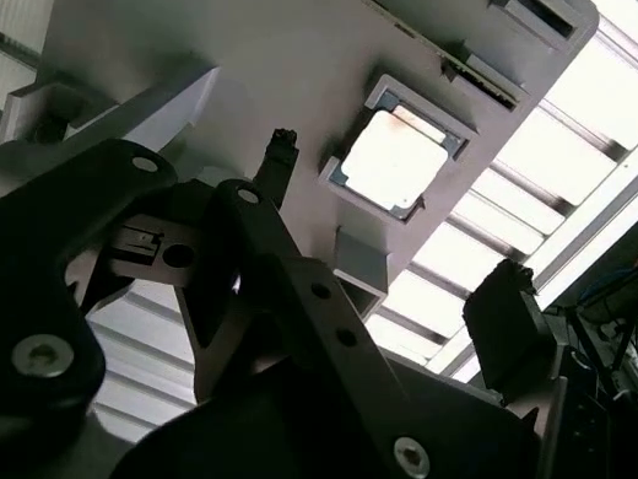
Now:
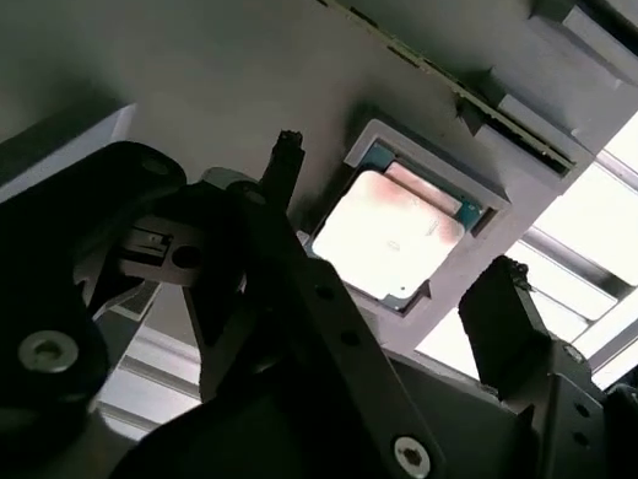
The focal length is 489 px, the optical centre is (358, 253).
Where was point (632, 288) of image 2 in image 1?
[575, 207]
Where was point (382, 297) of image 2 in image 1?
[390, 208]
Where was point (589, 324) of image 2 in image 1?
[544, 239]
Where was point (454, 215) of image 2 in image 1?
[440, 143]
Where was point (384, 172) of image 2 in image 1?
[392, 112]
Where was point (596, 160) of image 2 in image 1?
[540, 106]
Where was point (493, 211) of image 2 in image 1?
[468, 141]
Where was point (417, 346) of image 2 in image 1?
[416, 255]
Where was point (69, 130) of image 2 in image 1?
[186, 79]
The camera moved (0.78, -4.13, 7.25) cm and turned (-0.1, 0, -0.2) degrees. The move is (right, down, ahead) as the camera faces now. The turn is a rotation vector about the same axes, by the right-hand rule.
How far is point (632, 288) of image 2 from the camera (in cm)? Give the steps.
In image 1: (575, 207)
Lens distortion: small
Without the rotation = (575, 207) rotated by (0.1, 0, 0.2) degrees = (575, 207)
Disparity in y = 207 - 288 = -81 px
Pixels from centre = 207 - 253 = -46 px
Depth = (focal length * move down - pixels from centre * move ahead) / disparity = (489 * (-4.13) - (-46) * 7.25) / (-81) = (-2019.57 - (-333.5)) / (-81) = -1686.07 / (-81) = 20.8 cm
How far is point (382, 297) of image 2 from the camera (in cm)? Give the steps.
In image 1: (390, 208)
Lens distortion: small
Without the rotation = (390, 208) rotated by (0.1, 0, 0.2) degrees = (390, 207)
Disparity in y = 207 - 297 = -90 px
Pixels from centre = 207 - 253 = -46 px
Depth = (focal length * move down - pixels from centre * move ahead) / disparity = (489 * (-4.13) - (-46) * 7.25) / (-90) = (-2019.57 - (-333.5)) / (-90) = -1686.07 / (-90) = 18.7 cm
